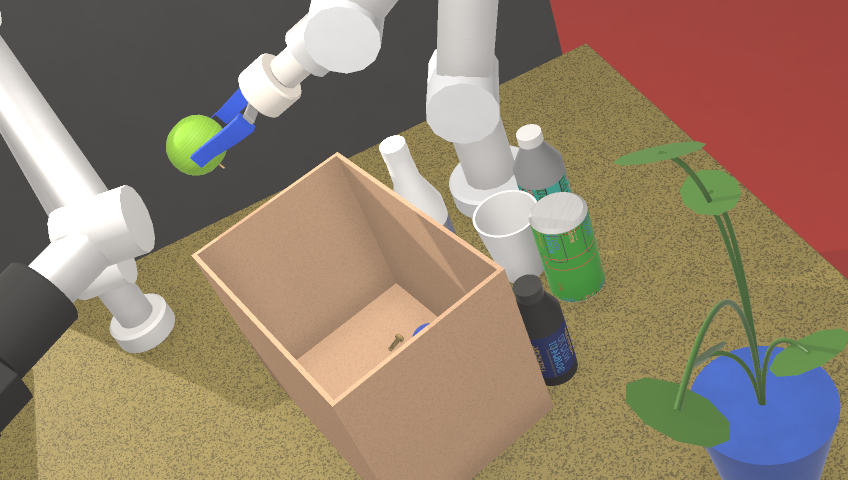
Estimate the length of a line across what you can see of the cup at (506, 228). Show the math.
Real size ≈ 11.1 cm
Edges: (502, 191), (512, 282)
Size in the image = sqrt((512 - 502)^2 + (282 - 191)^2) = 92 px
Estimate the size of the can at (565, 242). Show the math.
Real size ≈ 13.2 cm
Edges: (552, 193), (582, 300)
Size in the image = sqrt((582 - 552)^2 + (300 - 193)^2) = 111 px
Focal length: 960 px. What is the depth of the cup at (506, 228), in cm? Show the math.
Distance = focal length * real size / size in the image = 960 * 11.1 / 92 = 115.8 cm
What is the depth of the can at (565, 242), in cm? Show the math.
Distance = focal length * real size / size in the image = 960 * 13.2 / 111 = 114.2 cm
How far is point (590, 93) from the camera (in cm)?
138.8
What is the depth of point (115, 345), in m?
1.309
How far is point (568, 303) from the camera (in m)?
1.118
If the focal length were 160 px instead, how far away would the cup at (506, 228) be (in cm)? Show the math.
Distance = focal length * real size / size in the image = 160 * 11.1 / 92 = 19.3 cm
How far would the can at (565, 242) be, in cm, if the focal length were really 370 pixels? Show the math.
Distance = focal length * real size / size in the image = 370 * 13.2 / 111 = 44.0 cm
